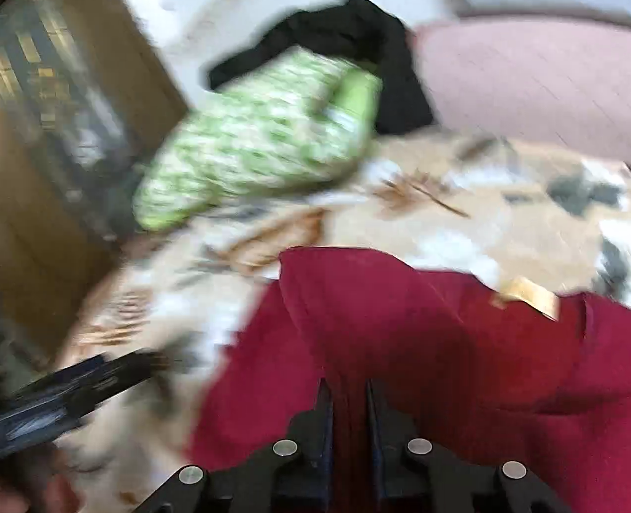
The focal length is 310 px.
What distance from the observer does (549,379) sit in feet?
0.410

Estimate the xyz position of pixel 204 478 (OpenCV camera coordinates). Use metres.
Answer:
(-0.029, 0.052, 0.056)

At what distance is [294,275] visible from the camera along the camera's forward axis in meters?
0.181

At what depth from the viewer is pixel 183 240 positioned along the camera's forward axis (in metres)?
0.574

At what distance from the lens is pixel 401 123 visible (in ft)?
1.225

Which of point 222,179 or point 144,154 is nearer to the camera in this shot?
point 222,179

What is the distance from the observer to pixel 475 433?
0.121m

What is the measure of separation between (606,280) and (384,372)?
0.191 metres

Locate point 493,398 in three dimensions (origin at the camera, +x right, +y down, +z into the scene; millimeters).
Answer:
(97, 75, 134)

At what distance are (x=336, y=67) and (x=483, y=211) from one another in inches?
13.49

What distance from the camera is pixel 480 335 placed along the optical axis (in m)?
0.164

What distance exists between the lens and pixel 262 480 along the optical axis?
0.056 meters

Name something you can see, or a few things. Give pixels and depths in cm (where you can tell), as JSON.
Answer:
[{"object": "gold label", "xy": [532, 300], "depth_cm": 16.3}, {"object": "red garment", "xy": [590, 454]}, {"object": "wooden cabinet", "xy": [43, 131]}]

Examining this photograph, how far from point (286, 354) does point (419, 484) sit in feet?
0.518

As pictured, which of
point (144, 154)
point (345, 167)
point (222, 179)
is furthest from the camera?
point (144, 154)

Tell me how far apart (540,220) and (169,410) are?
37.1cm

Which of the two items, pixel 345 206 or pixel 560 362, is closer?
pixel 560 362

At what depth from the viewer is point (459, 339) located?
15.4cm
